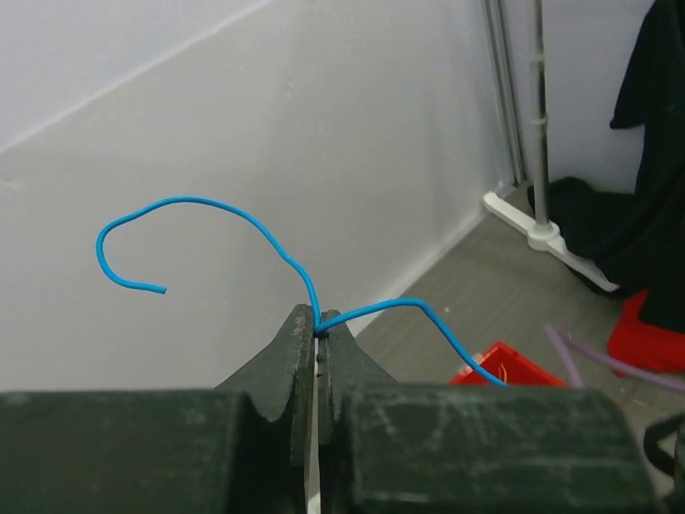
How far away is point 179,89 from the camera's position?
1.955 feet

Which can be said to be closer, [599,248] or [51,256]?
[51,256]

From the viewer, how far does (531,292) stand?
834 mm

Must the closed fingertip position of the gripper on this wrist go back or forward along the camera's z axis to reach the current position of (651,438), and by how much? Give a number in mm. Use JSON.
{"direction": "forward", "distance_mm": 146}

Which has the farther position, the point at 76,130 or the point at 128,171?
the point at 128,171

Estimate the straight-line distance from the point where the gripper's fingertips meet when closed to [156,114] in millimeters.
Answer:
537

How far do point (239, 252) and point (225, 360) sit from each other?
19.0 cm

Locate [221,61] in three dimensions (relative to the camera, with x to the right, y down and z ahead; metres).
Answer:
(-0.164, -0.264, 0.616)

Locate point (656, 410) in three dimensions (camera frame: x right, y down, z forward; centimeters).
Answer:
(41.2, 20.2, 62.1)

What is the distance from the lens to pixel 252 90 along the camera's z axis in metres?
0.655

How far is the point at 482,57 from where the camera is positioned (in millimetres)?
911

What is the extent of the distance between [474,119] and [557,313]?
42.0 centimetres

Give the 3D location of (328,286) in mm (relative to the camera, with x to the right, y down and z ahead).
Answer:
(-28, 54, 856)

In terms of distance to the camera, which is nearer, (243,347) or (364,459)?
(364,459)

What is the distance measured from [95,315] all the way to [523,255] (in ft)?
2.465

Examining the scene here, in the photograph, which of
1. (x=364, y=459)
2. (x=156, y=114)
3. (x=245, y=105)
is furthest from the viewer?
(x=245, y=105)

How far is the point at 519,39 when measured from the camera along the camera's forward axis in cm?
89.0

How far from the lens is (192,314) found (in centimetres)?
70.7

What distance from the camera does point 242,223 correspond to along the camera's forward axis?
71.2 centimetres

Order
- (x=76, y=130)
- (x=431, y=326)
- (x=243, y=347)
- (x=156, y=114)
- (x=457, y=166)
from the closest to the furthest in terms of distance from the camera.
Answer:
(x=76, y=130)
(x=156, y=114)
(x=243, y=347)
(x=431, y=326)
(x=457, y=166)

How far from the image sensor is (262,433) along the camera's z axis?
1.72 inches

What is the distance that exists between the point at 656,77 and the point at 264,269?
0.622 meters

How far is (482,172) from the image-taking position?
3.346 feet

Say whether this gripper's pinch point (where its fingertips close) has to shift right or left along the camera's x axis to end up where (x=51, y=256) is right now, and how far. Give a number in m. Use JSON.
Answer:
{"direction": "left", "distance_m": 0.357}

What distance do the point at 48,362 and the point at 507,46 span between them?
0.956 meters

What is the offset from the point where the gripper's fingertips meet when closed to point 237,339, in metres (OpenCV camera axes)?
(-0.168, 0.121, 0.620)

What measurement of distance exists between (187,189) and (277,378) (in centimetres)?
60.5
